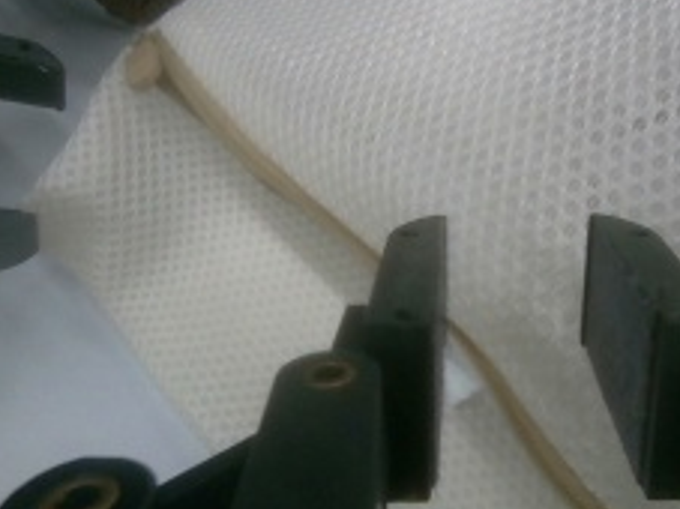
Operator: Guess how far the surface at (582, 387) is from the lens. (in inches) Number only.
Robot: 5
Operator: Report the depth value at the surface at (172, 220). (in inches) Number only.
Robot: 8
Operator: Tell me if the surface at (558, 453) is farther away than the surface at (58, 223). Return a boolean.
Robot: False
Operator: Could you estimate how far the surface at (208, 360) is from the camera, in inches? Number only.
Robot: 8
Operator: Along the viewing direction, how far away is the surface at (190, 330), in inches? Number only.
Robot: 8
Operator: how about the surface at (85, 279), is it farther than 6 inches from the camera
Return a boolean.
Robot: True
Operator: Measure how far the surface at (208, 360) and the surface at (582, 387) are from each other. (in inches) Number only.
Robot: 4
